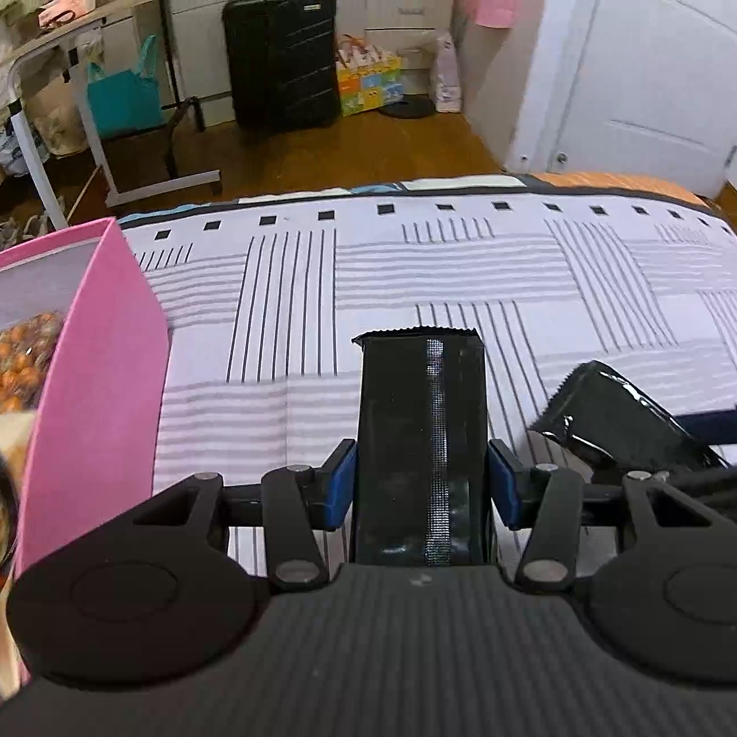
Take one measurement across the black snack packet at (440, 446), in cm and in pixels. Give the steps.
Physical size: about 4.4 cm
Opposite edges: (357, 446), (487, 446)
Size in the image = 487 - 357 = 130 px
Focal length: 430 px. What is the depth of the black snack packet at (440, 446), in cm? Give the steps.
Depth = focal length * physical size / size in the image = 430 * 4.4 / 130 = 14.6 cm
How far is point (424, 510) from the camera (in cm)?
12.9
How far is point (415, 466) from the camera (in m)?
0.14
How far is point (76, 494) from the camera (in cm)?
13.6
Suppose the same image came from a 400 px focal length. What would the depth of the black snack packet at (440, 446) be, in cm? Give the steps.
Depth = focal length * physical size / size in the image = 400 * 4.4 / 130 = 13.5 cm
